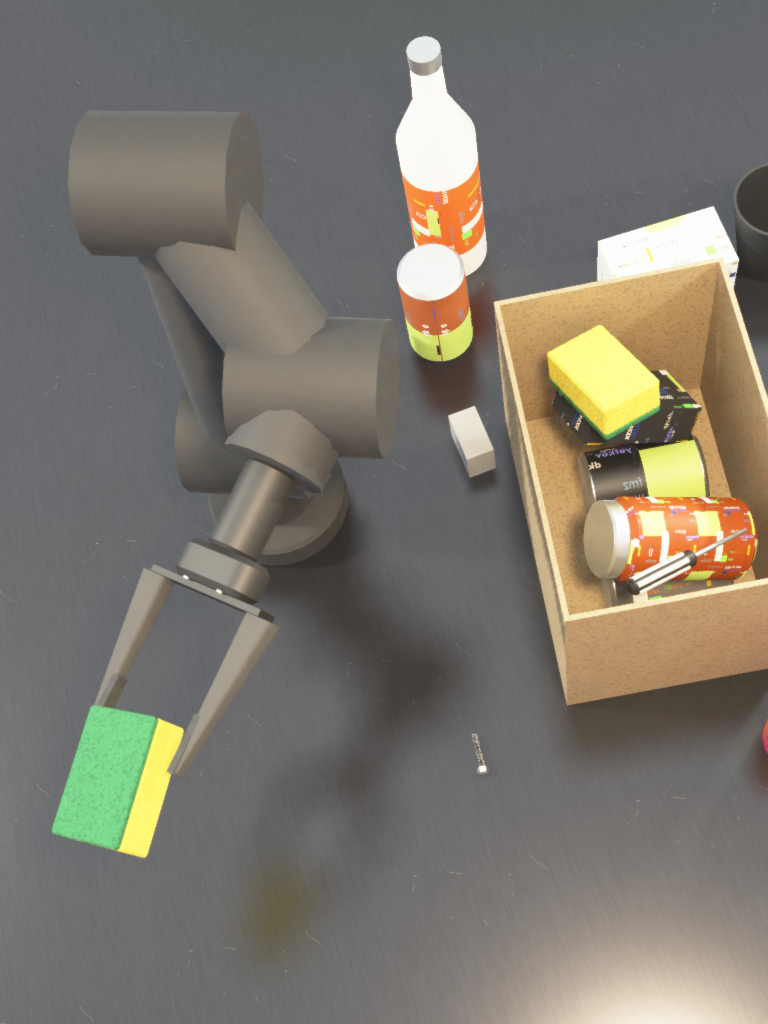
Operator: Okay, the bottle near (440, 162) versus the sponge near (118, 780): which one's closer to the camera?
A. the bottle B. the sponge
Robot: B.
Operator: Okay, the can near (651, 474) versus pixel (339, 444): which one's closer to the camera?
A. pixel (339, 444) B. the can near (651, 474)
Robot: A.
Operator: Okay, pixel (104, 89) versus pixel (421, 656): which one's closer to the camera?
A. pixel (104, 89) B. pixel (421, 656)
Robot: B.
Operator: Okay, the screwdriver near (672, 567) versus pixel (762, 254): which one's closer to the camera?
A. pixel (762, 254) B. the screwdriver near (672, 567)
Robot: B.
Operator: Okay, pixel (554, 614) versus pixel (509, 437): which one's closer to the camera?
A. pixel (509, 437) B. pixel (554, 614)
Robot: B.
